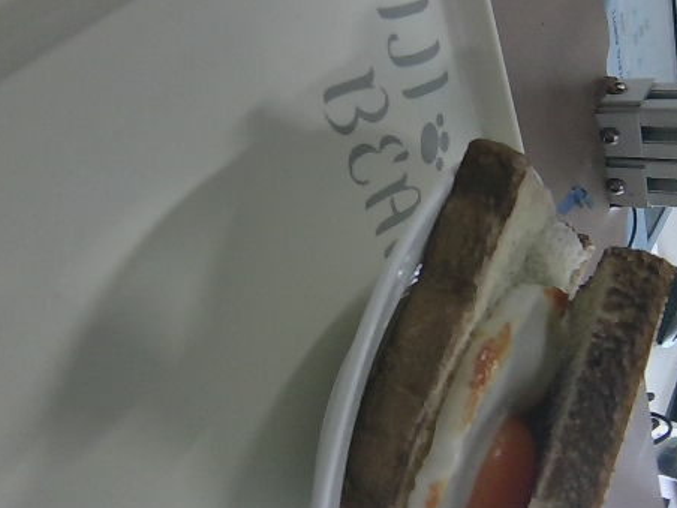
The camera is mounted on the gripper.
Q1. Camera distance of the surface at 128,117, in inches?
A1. 5.9 inches

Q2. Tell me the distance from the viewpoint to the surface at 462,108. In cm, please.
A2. 25.4 centimeters

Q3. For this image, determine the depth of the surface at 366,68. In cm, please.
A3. 20.9 centimeters

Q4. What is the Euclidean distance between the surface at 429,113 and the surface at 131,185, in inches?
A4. 4.7 inches

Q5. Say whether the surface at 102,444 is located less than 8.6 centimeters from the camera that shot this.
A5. no

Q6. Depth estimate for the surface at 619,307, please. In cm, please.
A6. 17.0 centimeters

